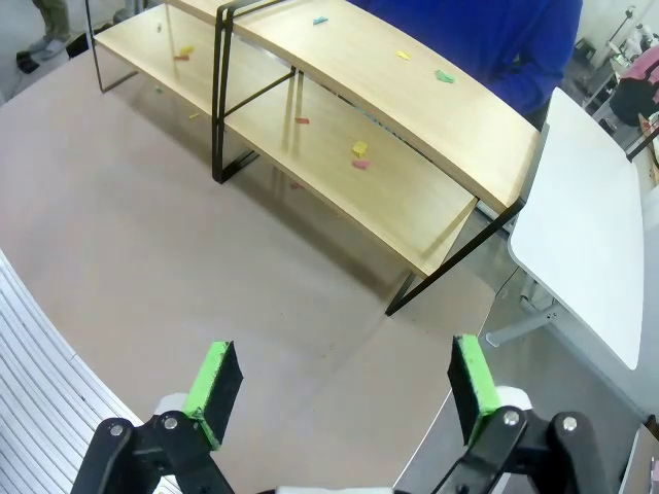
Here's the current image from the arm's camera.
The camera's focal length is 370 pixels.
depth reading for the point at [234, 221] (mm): 650
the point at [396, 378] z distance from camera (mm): 596
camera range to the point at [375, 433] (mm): 547
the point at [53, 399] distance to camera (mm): 531
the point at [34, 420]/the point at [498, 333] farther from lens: point at [498, 333]
